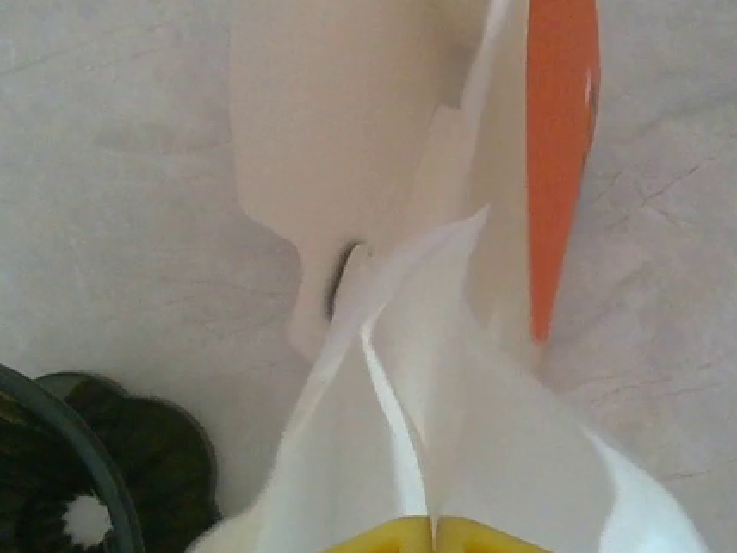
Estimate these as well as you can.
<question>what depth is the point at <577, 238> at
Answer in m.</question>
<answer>Relative to the camera, the point at <577, 238> sits at a depth of 0.227 metres.</answer>
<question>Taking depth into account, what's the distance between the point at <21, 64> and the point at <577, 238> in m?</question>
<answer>A straight line from the point at <21, 64> to the point at <577, 238> would be 0.206 metres long.</answer>
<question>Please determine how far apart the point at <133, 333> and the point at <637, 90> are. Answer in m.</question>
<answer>Measured point to point, the point at <133, 333> and the point at <637, 90> are 0.193 metres apart.</answer>
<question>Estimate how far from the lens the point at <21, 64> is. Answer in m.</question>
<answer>Seen from the camera, the point at <21, 64> lies at a depth of 0.252 metres.</answer>
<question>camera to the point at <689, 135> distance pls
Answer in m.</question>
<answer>The estimated depth of the point at <689, 135> from the camera is 0.228 metres.</answer>
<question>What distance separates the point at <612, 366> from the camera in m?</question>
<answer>The depth of the point at <612, 366> is 0.220 metres.</answer>
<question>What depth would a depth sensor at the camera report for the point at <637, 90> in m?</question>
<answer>The estimated depth of the point at <637, 90> from the camera is 0.232 metres.</answer>
